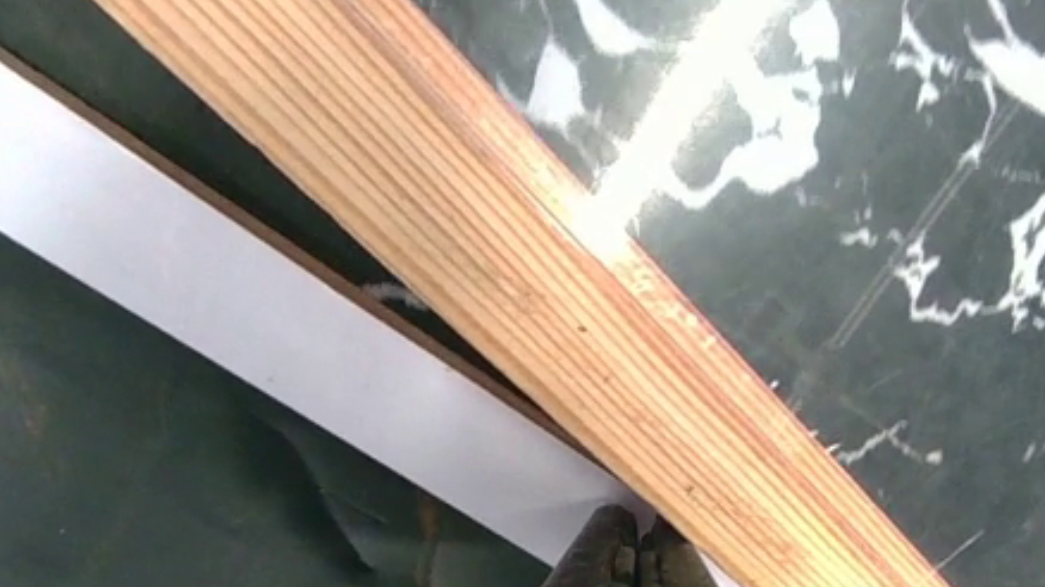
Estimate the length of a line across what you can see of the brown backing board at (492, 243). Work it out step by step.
True size ≈ 2.3 cm
Endpoints: (436, 306), (561, 168)
Size in pixels = √((561 - 436)² + (306 - 168)²) = 186 px
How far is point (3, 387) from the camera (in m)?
0.12
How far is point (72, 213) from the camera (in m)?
0.11
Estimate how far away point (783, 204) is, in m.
0.14
